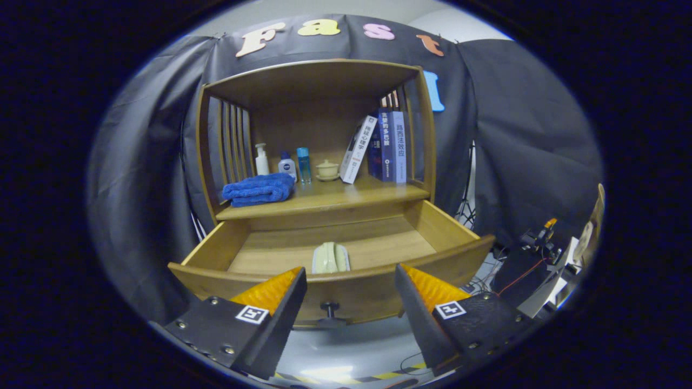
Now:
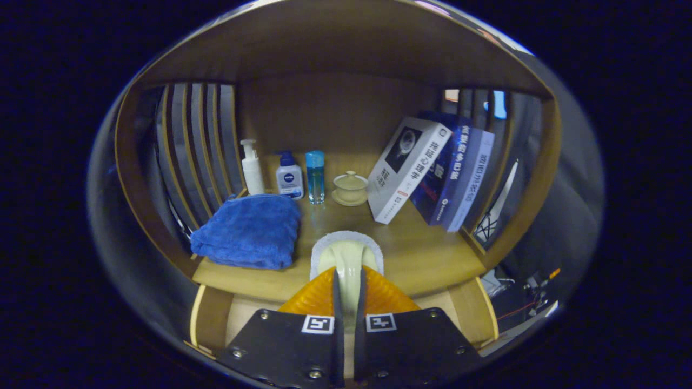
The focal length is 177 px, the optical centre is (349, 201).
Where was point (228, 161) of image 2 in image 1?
[246, 160]
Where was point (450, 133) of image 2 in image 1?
[375, 119]
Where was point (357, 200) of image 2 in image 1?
[332, 175]
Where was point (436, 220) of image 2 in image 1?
[386, 176]
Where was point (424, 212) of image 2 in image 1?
[378, 175]
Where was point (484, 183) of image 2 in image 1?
[407, 141]
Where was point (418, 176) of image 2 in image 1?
[363, 147]
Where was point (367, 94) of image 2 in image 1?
[330, 113]
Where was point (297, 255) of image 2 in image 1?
[292, 197]
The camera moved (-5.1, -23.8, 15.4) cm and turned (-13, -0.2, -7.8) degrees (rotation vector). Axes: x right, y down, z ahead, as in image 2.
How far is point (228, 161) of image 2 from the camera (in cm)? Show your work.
In image 1: (246, 160)
Lens distortion: too large to triangulate
Depth ~ 33.7 cm
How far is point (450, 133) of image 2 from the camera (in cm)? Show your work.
In image 1: (375, 119)
Lens distortion: too large to triangulate
Depth ~ 25.9 cm
